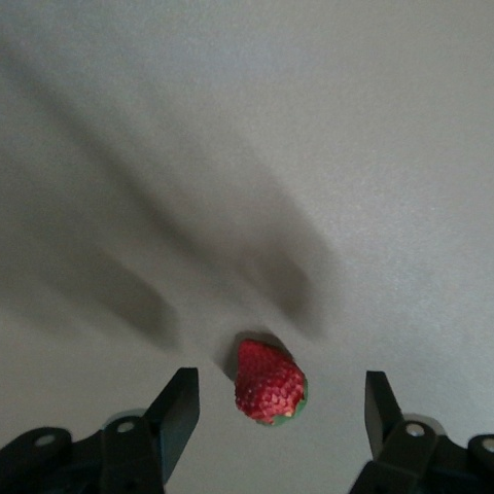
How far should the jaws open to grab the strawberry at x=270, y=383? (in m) Approximately 0.029 m.
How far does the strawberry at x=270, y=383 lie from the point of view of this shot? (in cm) Approximately 15.9 cm.
